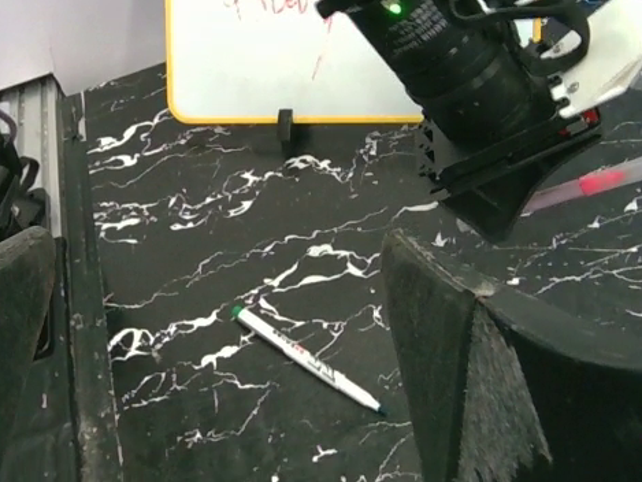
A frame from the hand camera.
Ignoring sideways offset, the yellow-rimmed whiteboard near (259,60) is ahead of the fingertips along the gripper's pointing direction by 36.6 centimetres.
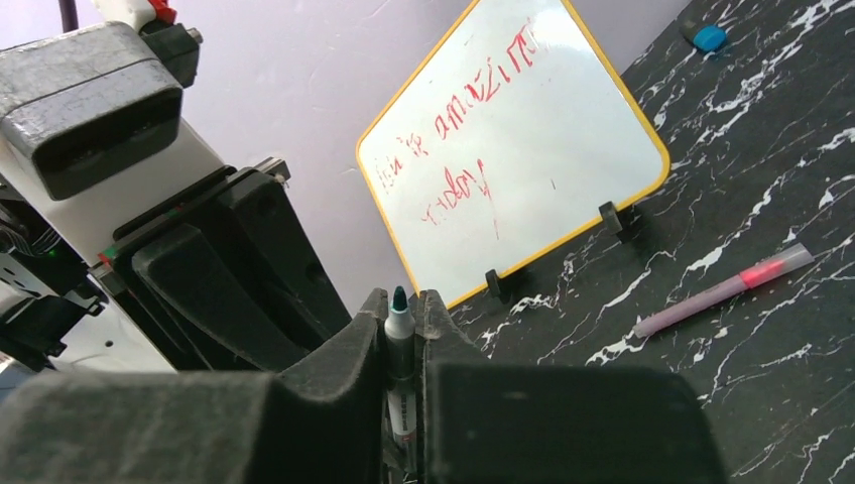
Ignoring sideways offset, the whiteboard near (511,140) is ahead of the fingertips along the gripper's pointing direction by 30.3 centimetres.
